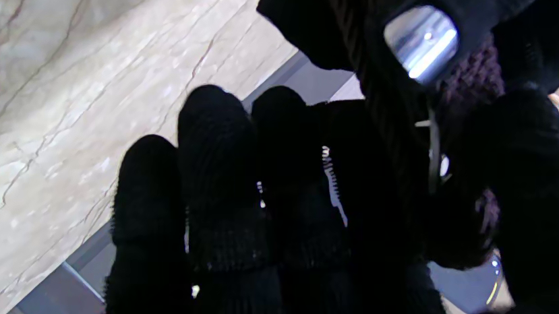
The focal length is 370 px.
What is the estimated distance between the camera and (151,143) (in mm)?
106

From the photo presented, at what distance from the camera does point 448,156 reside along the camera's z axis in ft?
0.290

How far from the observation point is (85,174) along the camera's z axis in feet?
1.054

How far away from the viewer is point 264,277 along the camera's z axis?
0.296 feet

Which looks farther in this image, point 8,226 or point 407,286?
point 8,226

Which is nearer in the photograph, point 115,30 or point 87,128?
point 115,30

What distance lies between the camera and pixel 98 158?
0.321m

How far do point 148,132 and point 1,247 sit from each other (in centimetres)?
14.0

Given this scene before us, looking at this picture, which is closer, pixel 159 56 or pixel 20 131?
pixel 20 131

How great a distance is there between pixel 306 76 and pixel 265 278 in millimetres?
470

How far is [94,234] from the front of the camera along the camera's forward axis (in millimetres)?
423

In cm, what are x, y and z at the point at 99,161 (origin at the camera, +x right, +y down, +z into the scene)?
(-14.8, 0.4, 32.5)

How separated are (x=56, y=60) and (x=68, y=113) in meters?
0.048

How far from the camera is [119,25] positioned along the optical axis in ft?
0.754

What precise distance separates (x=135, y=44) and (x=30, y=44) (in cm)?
7.0

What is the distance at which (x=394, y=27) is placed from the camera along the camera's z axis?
0.075 metres

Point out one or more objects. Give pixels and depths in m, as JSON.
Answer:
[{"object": "shiny metal fitting", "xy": [421, 41], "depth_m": 0.074}, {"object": "belt", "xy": [469, 79], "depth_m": 0.085}]

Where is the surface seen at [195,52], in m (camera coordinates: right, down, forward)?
(-0.070, -0.089, 0.321)
